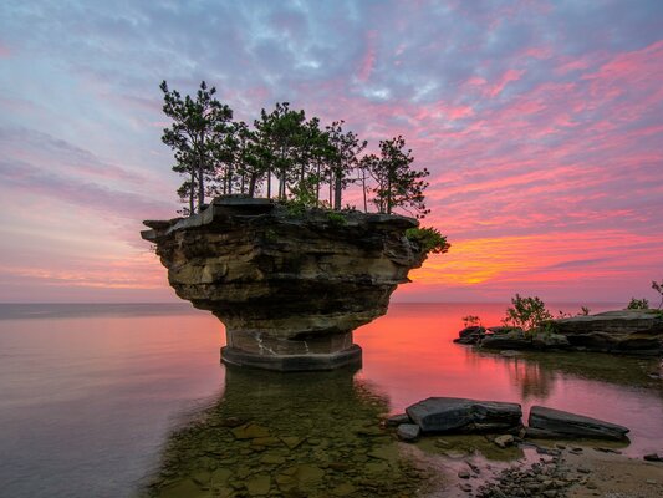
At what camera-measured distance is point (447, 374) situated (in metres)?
25.1

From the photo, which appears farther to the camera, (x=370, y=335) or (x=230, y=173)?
(x=370, y=335)

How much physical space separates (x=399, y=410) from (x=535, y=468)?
672 centimetres

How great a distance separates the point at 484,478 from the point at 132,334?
58542 mm

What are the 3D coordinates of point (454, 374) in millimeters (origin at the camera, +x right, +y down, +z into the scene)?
(8381, 8522, 25159)

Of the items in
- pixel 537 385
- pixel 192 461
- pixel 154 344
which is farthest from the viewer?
pixel 154 344

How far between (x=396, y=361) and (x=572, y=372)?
12115 millimetres

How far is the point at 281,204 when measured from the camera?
20922mm

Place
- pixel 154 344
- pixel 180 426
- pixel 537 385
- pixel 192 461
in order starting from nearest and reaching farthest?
pixel 192 461 < pixel 180 426 < pixel 537 385 < pixel 154 344

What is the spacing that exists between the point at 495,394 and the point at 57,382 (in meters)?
26.1

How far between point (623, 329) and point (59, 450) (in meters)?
40.3

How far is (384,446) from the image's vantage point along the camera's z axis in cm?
1168

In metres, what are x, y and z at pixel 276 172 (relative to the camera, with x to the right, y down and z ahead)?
(-4.32, -6.02, 28.59)

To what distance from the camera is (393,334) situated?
54359 mm

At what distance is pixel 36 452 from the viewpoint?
11.8m

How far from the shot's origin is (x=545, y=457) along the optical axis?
10783 millimetres

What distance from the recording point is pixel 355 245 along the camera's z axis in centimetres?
2329

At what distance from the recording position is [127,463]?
35.5 ft

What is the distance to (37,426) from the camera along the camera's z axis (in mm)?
14491

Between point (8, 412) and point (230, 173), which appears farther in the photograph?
point (230, 173)

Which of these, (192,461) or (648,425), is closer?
(192,461)

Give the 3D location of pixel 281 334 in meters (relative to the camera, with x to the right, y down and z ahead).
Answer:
(-3.35, 5.68, 24.35)

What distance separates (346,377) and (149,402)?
1099 cm
